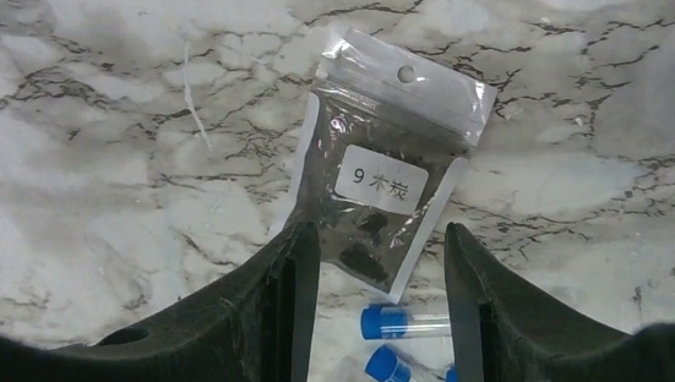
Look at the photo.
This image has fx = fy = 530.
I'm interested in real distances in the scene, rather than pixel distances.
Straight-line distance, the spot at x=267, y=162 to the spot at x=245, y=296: 4.5 inches.
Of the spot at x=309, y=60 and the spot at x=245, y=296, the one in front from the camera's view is the spot at x=245, y=296.
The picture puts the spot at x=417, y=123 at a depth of 7.0 inches.
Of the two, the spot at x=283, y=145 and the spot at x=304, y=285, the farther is the spot at x=283, y=145.
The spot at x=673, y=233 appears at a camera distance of 6.8 inches.
